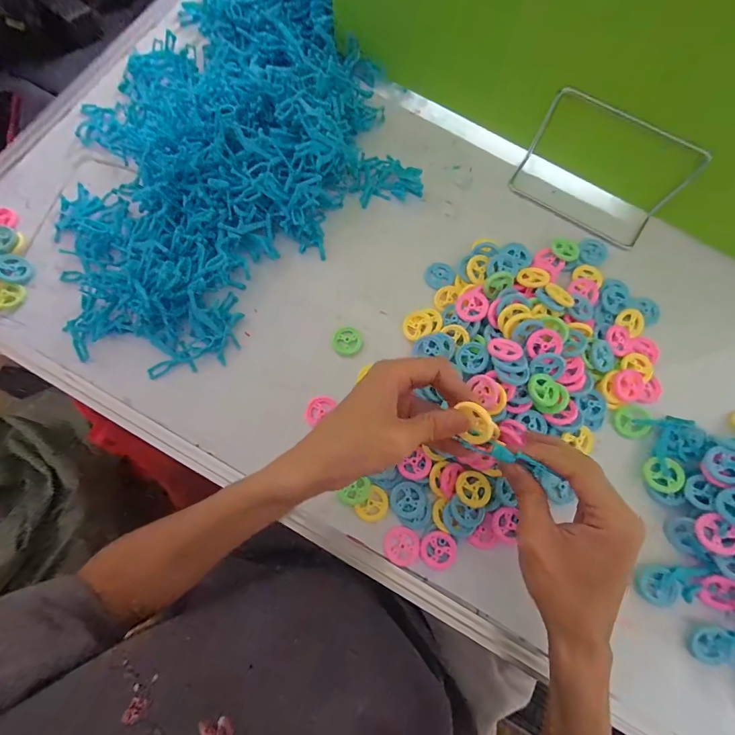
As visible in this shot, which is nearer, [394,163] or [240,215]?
[240,215]

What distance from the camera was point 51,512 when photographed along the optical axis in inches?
21.37

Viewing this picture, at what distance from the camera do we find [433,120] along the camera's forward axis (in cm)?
45.0

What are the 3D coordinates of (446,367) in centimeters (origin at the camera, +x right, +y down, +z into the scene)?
(5.3, 0.0, 25.2)

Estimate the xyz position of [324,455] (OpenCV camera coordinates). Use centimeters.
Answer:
(-2.8, 5.6, 23.9)

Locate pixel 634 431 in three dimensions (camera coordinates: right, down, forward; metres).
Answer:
(0.243, 0.058, 0.342)

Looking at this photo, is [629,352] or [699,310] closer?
[629,352]

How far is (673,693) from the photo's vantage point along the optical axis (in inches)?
11.72

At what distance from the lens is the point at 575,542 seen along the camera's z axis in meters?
0.23

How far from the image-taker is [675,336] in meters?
0.44

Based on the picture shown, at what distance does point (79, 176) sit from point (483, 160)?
44.5 centimetres

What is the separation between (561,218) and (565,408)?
0.22m

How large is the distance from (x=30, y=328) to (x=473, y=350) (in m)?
0.43

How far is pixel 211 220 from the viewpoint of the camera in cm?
36.5

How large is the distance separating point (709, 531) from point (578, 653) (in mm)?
172

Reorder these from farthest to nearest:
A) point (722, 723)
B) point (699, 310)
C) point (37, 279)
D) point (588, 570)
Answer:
point (699, 310) > point (37, 279) > point (722, 723) > point (588, 570)

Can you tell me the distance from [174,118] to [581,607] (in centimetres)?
52.4

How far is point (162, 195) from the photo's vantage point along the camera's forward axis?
0.37 m

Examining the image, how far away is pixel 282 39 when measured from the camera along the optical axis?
417mm

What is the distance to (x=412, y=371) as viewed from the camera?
25.0 cm

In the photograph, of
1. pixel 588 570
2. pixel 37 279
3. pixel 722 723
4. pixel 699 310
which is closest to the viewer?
pixel 588 570

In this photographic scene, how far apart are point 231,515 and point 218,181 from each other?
1.003ft

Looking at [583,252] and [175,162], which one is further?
[583,252]
